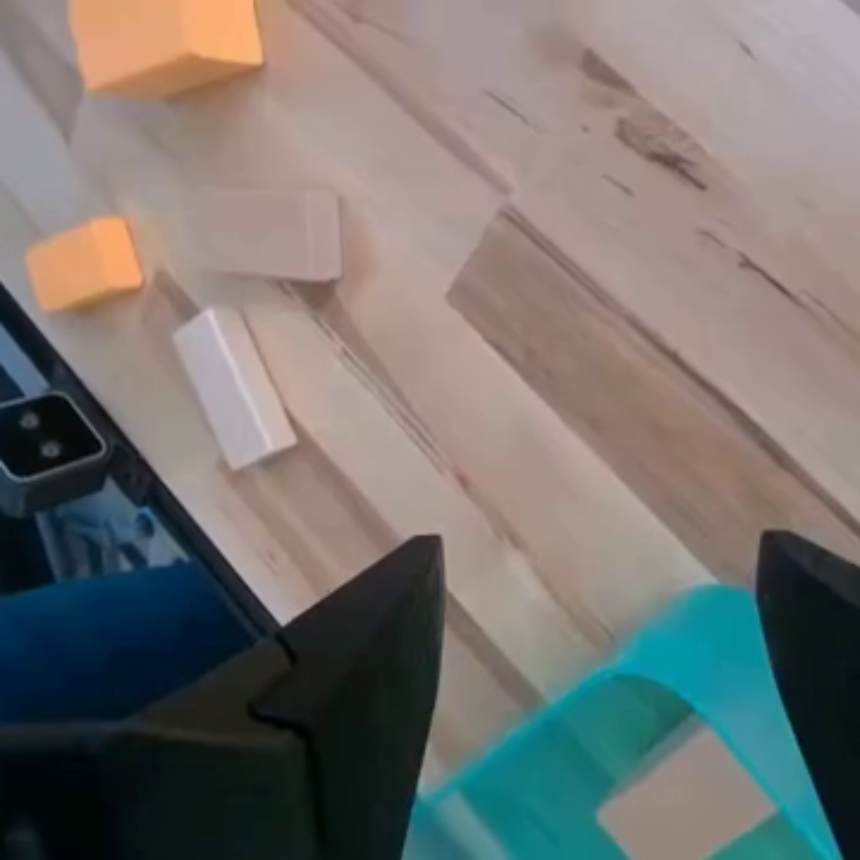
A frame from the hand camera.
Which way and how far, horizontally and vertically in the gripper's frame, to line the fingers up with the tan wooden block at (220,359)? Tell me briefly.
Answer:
Go 13.2 cm to the left and 2.2 cm down.
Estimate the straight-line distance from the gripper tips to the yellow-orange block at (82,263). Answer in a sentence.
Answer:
Distance from the claw tips to the yellow-orange block at (82,263) is estimated at 31.4 cm.
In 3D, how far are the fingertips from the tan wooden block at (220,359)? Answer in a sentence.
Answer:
The Euclidean distance from the gripper fingertips to the tan wooden block at (220,359) is 23.6 cm.
